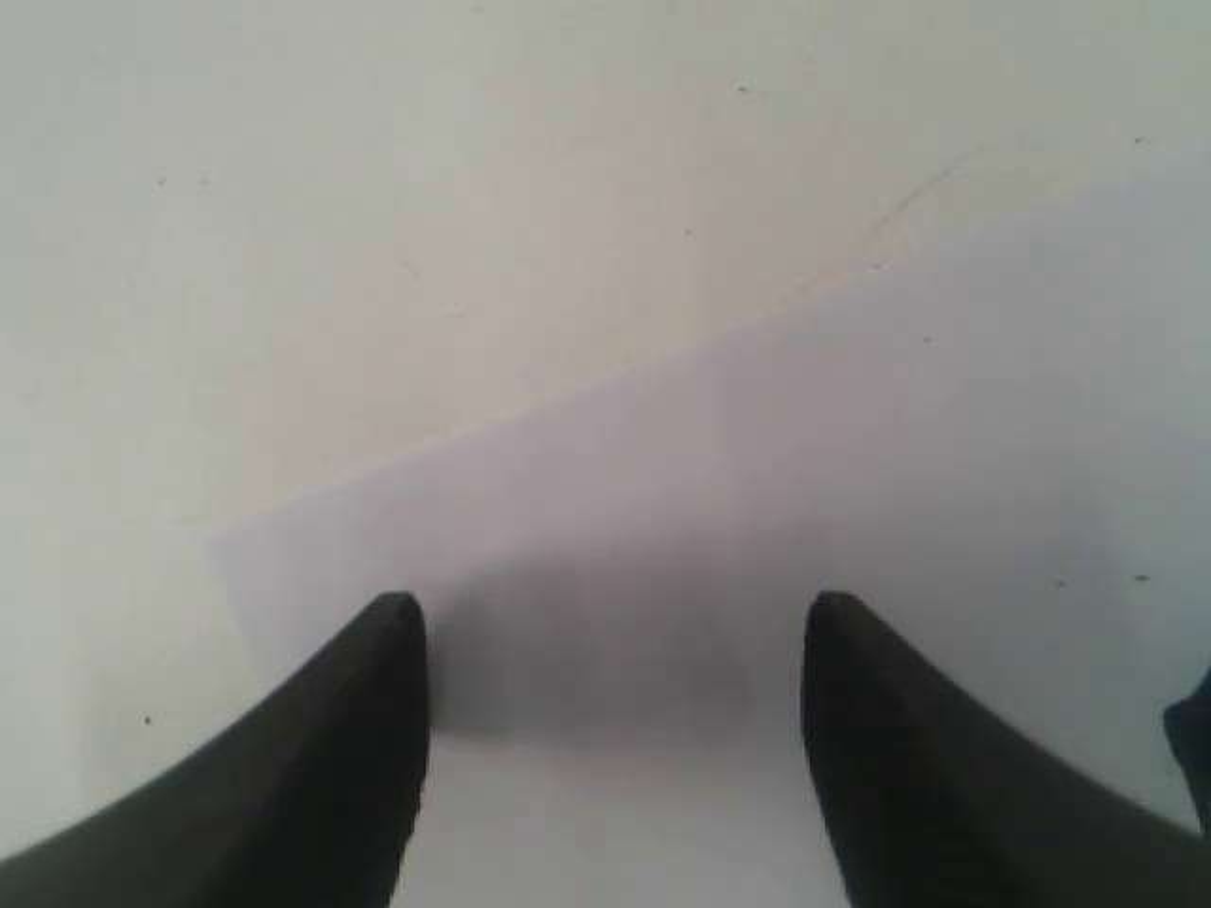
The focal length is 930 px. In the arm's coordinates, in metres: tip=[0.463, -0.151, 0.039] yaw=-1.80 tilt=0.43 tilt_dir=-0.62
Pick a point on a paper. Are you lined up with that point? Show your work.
Paper: at (757, 492)
Where the gripper would land: (599, 641)
Error right in the picture ≈ 0.024 m
Error up in the picture ≈ 0.021 m
Picture right, in the arm's axes = (cos(yaw), sin(yaw)) = (cos(-1.80), sin(-1.80)) = (-0.227, -0.974)
Picture up, in the arm's axes = (-sin(yaw), cos(yaw)) = (0.974, -0.227)
Move = error right * picture right + error up * picture up = 0.024 * (-0.227, -0.974) + 0.021 * (0.974, -0.227) = (0.015, -0.028) m
New position = tip + move = (0.463, -0.151) + (0.015, -0.028) = (0.478, -0.179) m
Length of the move = sqrt(0.015^2 + (-0.028)^2) = 0.032 m
Lined up (within 0.02 m)? 0.032 >= 0.02, so no
